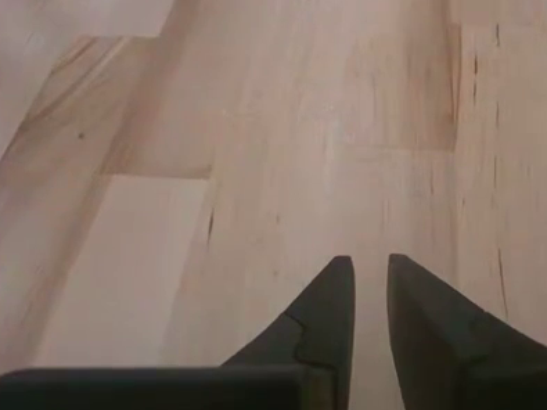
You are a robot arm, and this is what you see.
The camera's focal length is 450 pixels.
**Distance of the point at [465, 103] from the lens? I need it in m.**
0.171 metres

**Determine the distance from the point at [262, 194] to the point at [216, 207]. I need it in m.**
0.017 metres

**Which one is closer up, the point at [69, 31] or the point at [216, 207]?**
the point at [216, 207]

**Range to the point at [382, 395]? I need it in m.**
0.126 metres

